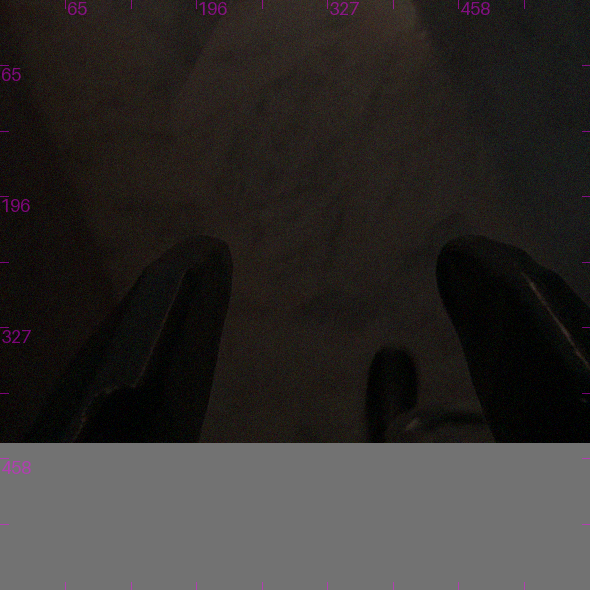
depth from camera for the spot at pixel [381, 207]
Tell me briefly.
66.3 centimetres or so.
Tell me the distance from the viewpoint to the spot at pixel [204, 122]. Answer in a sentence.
Its depth is about 70.6 centimetres.
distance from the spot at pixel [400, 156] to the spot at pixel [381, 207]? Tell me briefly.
Approximately 8.3 centimetres.
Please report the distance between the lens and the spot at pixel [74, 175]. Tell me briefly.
Depth: 76.2 centimetres.
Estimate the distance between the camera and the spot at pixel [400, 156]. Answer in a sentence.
The camera is 67.2 centimetres from the spot at pixel [400, 156].
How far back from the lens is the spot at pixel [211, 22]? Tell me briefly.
Maybe 72.5 centimetres.
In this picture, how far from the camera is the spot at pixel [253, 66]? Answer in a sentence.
That's 70.9 centimetres.
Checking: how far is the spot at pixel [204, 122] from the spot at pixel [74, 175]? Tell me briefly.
Close to 24.5 centimetres.
